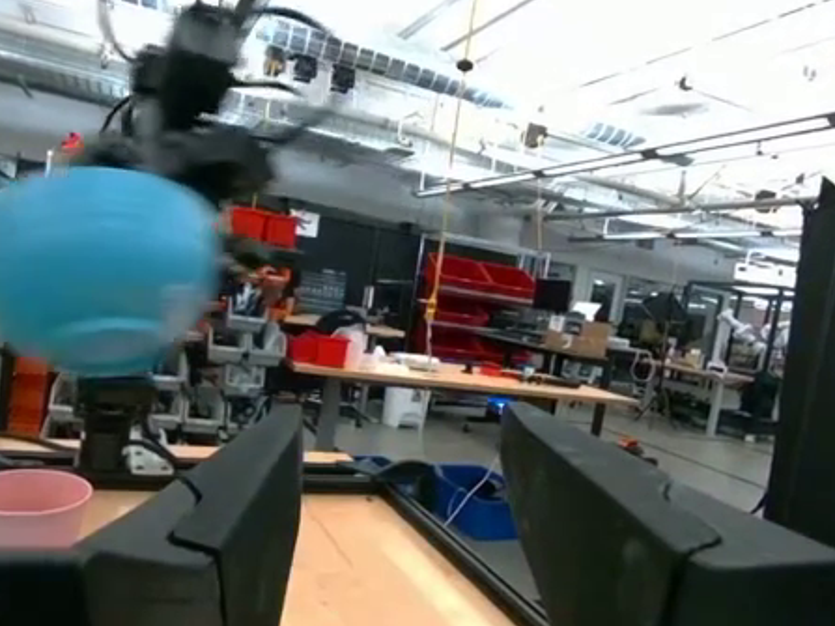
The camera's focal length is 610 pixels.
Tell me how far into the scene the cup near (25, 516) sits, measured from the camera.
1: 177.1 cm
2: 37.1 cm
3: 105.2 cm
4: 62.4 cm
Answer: 2
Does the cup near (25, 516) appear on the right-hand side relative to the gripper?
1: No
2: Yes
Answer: 1
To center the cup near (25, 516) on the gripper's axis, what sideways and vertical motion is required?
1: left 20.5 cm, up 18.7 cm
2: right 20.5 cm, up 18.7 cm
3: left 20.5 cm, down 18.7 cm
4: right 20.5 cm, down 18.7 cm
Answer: 3
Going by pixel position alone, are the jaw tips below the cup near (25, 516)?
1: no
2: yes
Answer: 1
